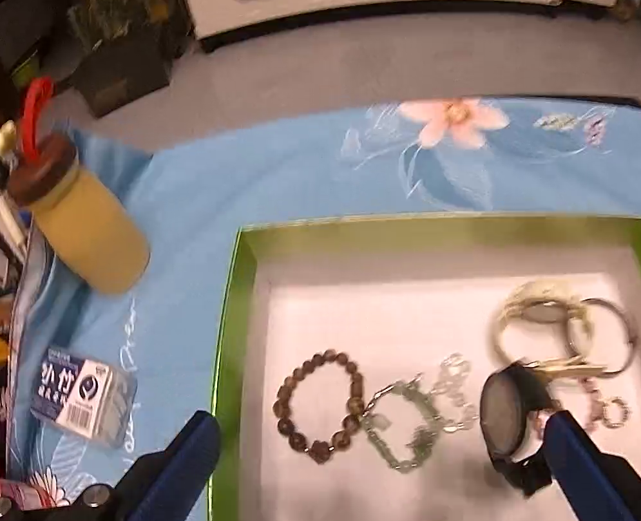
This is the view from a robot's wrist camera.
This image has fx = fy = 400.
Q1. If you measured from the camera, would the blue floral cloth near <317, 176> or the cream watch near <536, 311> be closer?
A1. The cream watch.

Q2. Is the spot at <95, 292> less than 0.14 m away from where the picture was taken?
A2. Nope.

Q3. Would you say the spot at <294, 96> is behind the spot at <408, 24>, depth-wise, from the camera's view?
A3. Nope.

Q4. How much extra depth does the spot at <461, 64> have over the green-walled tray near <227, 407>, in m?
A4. Approx. 1.066 m.

